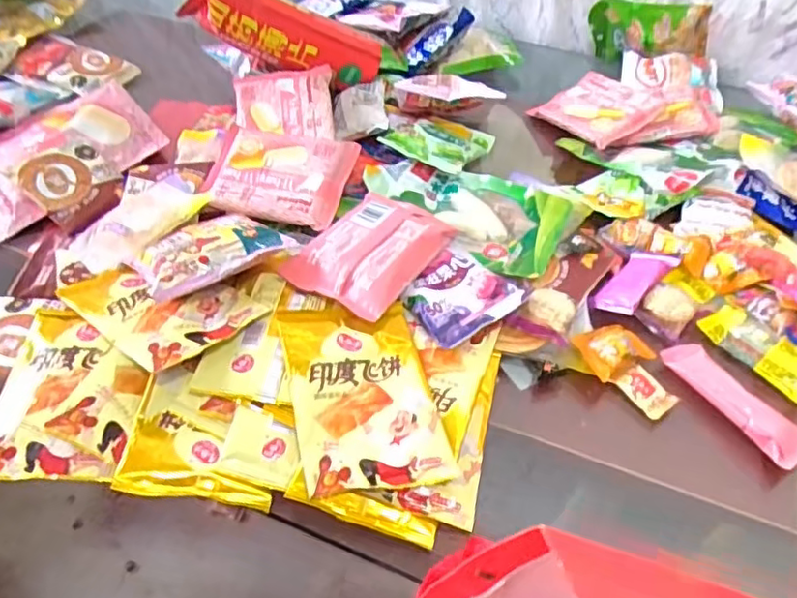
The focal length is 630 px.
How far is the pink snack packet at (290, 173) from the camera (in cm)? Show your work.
Edges: (215, 161), (343, 189)
Real size ≈ 12.6 cm
Size in pixels = √((343 − 215)² + (189 − 161)²) = 131 px
Distance = focal length × real size / size in pixels = 630 × 12.6 / 131 = 60.6 cm
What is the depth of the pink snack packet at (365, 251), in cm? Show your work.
Edges: (278, 270), (454, 229)
Real size ≈ 15.5 cm
Size in pixels = √((454 − 278)² + (270 − 229)²) = 181 px
Distance = focal length × real size / size in pixels = 630 × 15.5 / 181 = 54.0 cm
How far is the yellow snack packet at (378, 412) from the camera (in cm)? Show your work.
Edges: (333, 302), (366, 489)
Real size ≈ 13.9 cm
Size in pixels = √((366 − 333)² + (489 − 302)²) = 190 px
Distance = focal length × real size / size in pixels = 630 × 13.9 / 190 = 46.1 cm
